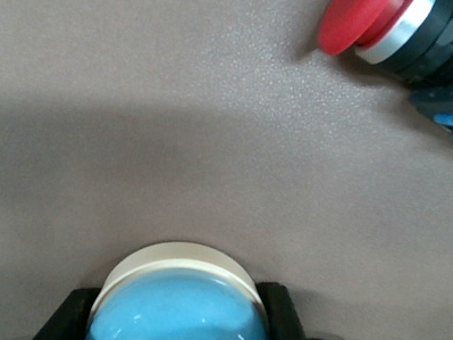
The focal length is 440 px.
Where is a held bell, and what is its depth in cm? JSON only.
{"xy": [176, 326], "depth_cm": 12.1}
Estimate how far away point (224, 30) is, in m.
0.14
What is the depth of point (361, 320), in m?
0.15
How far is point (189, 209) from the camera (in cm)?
14.9
